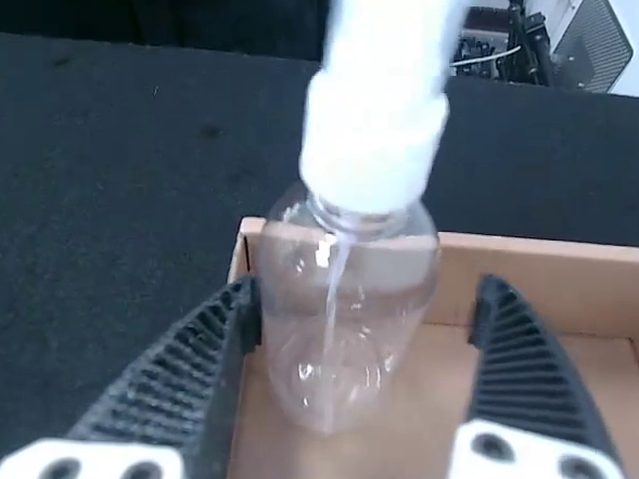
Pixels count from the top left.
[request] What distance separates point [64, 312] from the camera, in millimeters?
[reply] 189 millimeters
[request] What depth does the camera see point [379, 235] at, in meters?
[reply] 0.11 meters
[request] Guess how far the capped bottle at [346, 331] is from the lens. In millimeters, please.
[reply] 129 millimeters
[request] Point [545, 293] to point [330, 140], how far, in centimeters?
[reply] 12 centimeters
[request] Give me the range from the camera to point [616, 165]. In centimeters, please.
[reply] 25 centimeters
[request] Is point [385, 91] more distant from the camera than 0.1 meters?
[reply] no
